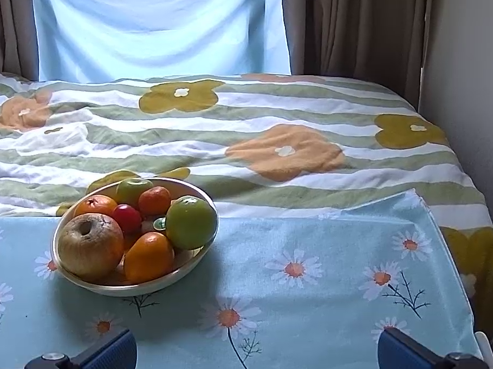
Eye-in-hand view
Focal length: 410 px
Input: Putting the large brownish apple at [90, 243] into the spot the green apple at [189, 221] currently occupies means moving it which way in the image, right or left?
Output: Right.
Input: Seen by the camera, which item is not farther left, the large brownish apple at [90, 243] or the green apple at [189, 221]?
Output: The green apple.
